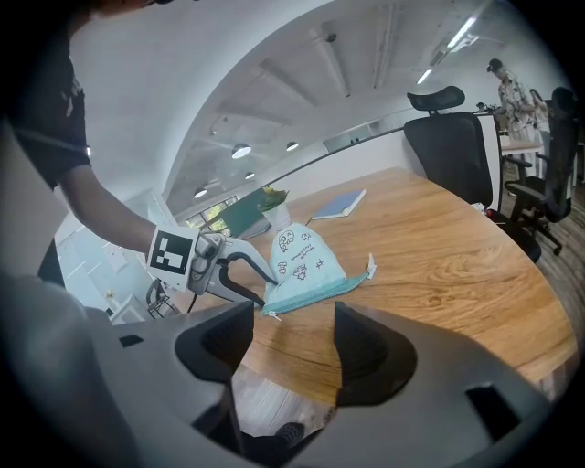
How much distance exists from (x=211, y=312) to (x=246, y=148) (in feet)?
12.16

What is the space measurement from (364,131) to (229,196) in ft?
20.65

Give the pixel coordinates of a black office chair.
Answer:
(458, 136)

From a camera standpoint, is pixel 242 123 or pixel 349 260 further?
pixel 242 123

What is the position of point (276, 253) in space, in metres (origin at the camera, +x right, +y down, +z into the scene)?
(-0.035, 0.037, 0.278)

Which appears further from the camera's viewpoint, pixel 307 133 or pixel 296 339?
pixel 307 133

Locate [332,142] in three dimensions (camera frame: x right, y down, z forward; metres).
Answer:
(1.640, -3.956, 5.083)

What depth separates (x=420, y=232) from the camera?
19.7 centimetres

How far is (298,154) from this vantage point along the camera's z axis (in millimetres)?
5596

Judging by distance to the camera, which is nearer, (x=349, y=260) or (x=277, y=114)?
(x=349, y=260)

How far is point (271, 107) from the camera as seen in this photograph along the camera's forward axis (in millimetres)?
3197

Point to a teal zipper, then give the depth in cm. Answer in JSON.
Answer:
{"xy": [316, 294], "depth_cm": 18.6}

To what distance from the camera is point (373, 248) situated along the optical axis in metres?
0.23

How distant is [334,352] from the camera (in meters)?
0.12

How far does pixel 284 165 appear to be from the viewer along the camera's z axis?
5.93 m

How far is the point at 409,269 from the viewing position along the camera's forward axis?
156mm

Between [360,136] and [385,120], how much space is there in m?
1.19

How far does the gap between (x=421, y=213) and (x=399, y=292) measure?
0.21 metres

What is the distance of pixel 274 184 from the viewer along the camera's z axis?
1.11 metres
